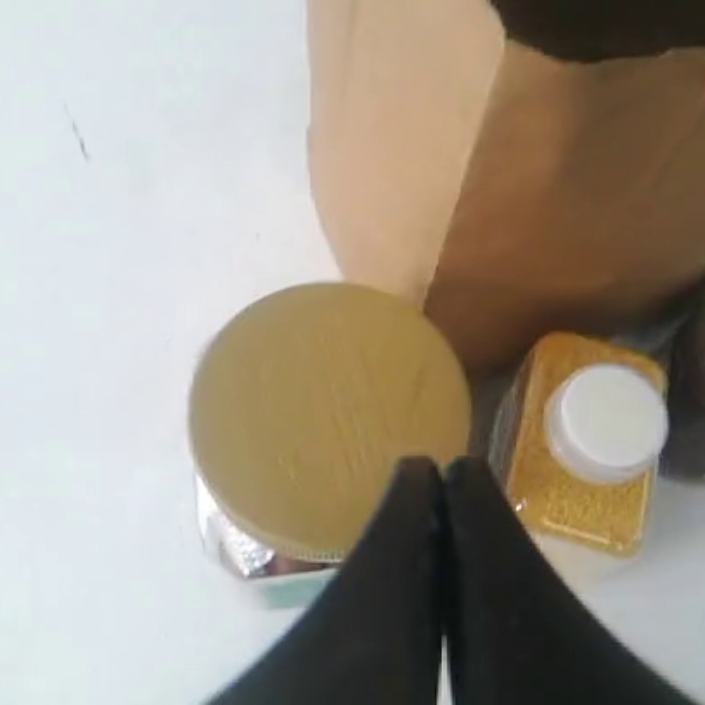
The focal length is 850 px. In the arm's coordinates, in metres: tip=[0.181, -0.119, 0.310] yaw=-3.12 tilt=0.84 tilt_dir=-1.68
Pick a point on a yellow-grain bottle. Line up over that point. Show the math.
Yellow-grain bottle: at (586, 454)
Spot straight below the gripper: (336, 667)
Gap right in the picture ≈ 0.073 m
Gap up in the picture ≈ 0.055 m
Picture right, in the arm's axes = (cos(yaw), sin(yaw)) = (cos(-3.12), sin(-3.12)) = (-1.000, -0.022)
Picture up, in the arm's axes = (-sin(yaw), cos(yaw)) = (0.022, -1.000)
Move = gap right * picture right + gap up * picture up = 0.073 * (-1.000, -0.022) + 0.055 * (0.022, -1.000) = (-0.072, -0.057) m
Target = tip + move = (0.181, -0.119) + (-0.072, -0.057) = (0.109, -0.176) m
Length of the move = sqrt((-0.072)^2 + (-0.057)^2) = 0.092 m
Lined up already (within 0.02 m)? 0.092 >= 0.02, so no
